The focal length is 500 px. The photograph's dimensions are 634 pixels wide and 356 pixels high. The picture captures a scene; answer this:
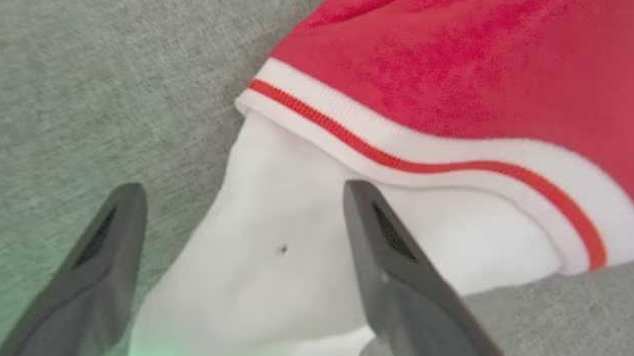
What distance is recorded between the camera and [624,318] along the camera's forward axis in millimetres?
186

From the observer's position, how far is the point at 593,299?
0.18 metres

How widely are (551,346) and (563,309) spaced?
0.01m

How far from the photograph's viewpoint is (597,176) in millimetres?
140

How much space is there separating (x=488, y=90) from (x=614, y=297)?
0.295 feet

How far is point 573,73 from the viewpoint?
0.15 meters

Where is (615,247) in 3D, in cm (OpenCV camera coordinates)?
(7.6, 1.7, 14.0)

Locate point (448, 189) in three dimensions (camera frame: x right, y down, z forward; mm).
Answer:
(34, 3, 137)

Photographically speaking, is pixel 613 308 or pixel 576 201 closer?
pixel 576 201

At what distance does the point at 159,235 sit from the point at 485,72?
0.11 meters

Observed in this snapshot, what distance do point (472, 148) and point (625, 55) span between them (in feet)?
0.18

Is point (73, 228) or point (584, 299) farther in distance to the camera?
point (584, 299)

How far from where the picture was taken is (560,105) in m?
0.15

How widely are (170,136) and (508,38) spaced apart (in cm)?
10.5

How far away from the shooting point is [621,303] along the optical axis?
0.18 meters

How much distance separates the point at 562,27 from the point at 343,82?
2.74 inches

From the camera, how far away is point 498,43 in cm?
15.1

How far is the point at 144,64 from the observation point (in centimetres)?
14.5

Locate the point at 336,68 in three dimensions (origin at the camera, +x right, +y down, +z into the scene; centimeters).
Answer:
(0.5, -3.1, 14.2)

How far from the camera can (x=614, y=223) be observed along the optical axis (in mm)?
139
